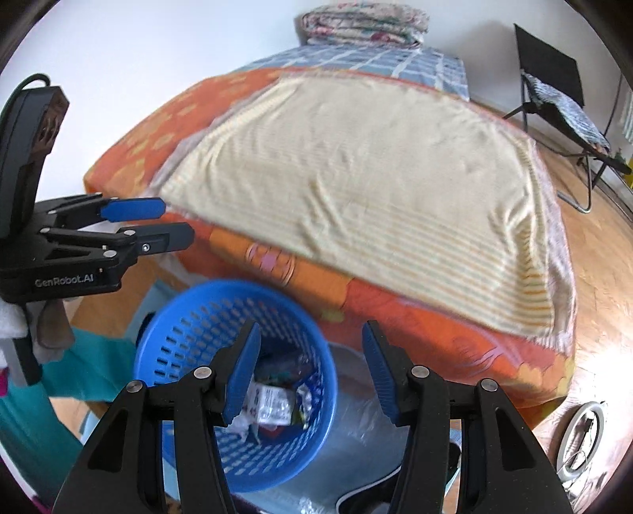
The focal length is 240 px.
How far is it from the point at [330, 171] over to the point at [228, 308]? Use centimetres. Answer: 22.8 cm.
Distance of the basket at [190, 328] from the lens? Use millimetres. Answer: 311 mm.
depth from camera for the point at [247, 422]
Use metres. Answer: 0.311 m.
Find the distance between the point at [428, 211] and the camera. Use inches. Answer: 9.2 in.
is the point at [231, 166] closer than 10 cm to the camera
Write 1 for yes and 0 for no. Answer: 0
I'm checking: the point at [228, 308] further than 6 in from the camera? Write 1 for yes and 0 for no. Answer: 1
